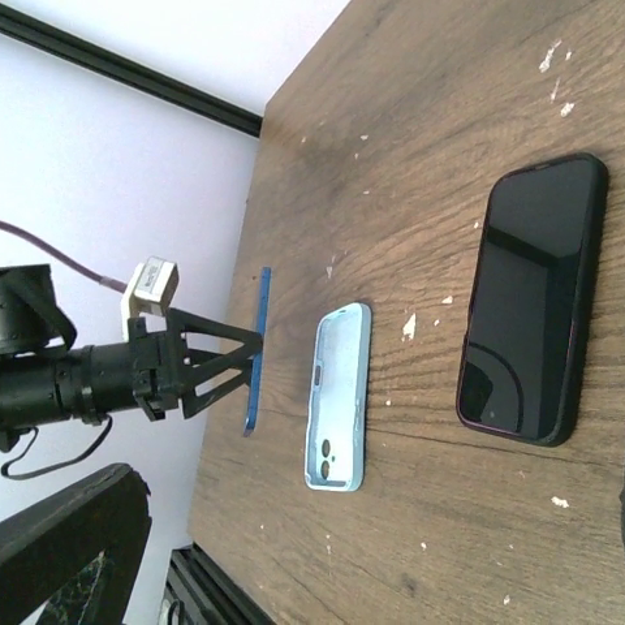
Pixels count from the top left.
Operator: To end up at the phone near column 525, row 345, does the light blue case near column 333, row 456 have to move farther from the camera or closer to it?
Robot: closer
Operator: Imagine someone sliding the phone near column 525, row 345 over to the light blue case near column 333, row 456. Right or left, in the image?
Robot: left
Operator: When the phone near column 525, row 345 is moved to the light blue case near column 333, row 456, is the motion up or down in the image?
Robot: down
